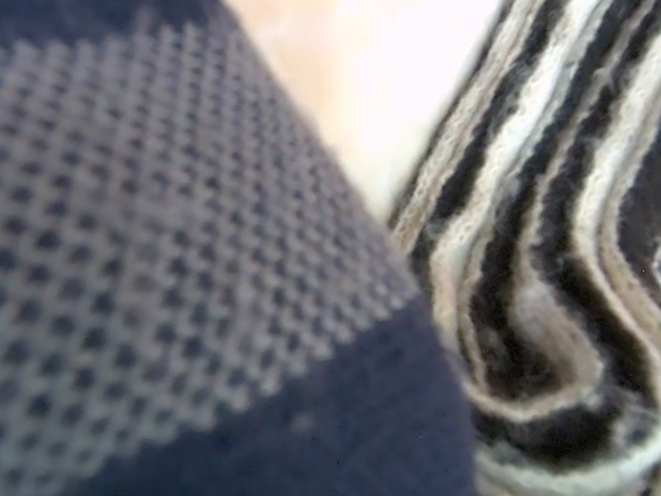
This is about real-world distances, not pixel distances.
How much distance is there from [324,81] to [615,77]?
0.075 m

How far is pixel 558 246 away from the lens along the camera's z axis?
0.442 feet

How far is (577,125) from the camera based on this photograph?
150mm

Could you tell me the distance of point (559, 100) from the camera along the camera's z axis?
0.505 feet

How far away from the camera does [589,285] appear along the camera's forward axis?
0.126m

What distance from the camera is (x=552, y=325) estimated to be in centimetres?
12.3

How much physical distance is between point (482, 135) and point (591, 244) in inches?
1.34

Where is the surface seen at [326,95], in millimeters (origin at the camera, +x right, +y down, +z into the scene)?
(-2, -29, 123)

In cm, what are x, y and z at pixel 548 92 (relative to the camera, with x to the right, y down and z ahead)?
(4.9, -3.4, 15.3)

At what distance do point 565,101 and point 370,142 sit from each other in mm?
50

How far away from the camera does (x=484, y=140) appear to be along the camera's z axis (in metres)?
0.149

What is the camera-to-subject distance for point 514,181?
0.146 meters

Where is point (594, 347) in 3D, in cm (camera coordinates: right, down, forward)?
(4.6, 1.7, 11.7)

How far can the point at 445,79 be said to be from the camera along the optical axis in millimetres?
153

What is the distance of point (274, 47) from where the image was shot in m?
0.110
